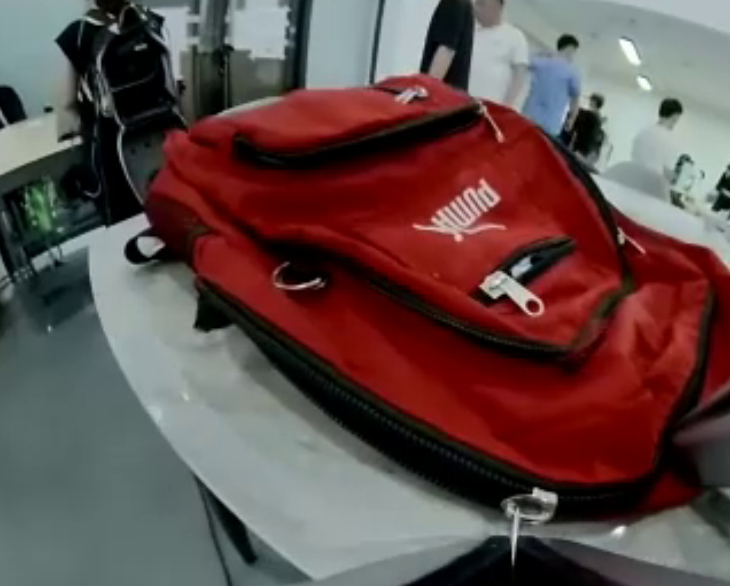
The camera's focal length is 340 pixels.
Pixel (531, 152) has a depth from the camera of 272 mm.
From the viewpoint of this photo, pixel (432, 95) is 285 mm away.
Between pixel (519, 518) and pixel (366, 141), the greater distance from the camera belongs to pixel (366, 141).
The range from the camera to pixel (285, 125) is 234 mm.
